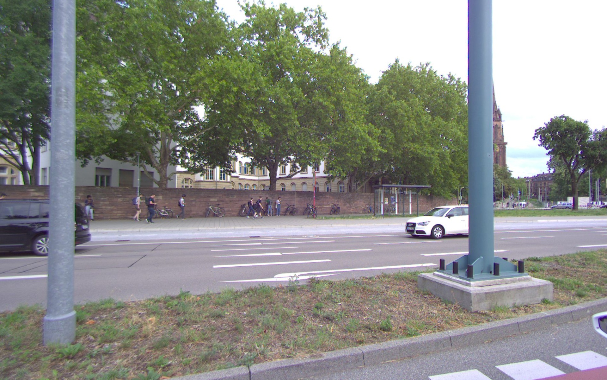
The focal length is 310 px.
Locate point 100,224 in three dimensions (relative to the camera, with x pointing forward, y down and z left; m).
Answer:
(9.92, 0.97, 6.53)

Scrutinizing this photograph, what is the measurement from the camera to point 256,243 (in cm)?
1118

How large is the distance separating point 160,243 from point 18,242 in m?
3.95

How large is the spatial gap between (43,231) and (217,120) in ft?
65.9

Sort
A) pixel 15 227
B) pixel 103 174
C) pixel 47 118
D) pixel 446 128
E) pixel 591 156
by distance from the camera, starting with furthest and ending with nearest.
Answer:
pixel 591 156 > pixel 446 128 > pixel 103 174 > pixel 15 227 > pixel 47 118

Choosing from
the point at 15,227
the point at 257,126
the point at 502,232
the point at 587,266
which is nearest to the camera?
the point at 587,266

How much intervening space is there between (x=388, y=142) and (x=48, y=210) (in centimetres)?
2826

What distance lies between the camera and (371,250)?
956 centimetres

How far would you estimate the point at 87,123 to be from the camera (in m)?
14.6

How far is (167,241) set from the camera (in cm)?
1217

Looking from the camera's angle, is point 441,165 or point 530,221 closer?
point 530,221

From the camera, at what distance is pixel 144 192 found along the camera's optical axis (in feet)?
73.8

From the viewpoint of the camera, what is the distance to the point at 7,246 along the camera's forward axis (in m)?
8.88

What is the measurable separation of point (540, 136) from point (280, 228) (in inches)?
1520

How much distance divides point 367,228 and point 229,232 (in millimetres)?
7679

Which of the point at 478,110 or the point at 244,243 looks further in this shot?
the point at 244,243

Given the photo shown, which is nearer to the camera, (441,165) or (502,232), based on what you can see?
(502,232)

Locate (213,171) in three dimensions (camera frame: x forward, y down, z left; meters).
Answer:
(53.46, -3.47, 15.85)

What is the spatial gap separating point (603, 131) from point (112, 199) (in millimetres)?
49044

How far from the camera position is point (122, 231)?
614 inches

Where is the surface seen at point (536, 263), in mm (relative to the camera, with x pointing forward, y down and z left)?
(6000, 1318, -4442)

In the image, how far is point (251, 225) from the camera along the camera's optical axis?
18364 millimetres

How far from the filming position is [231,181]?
61.5 metres
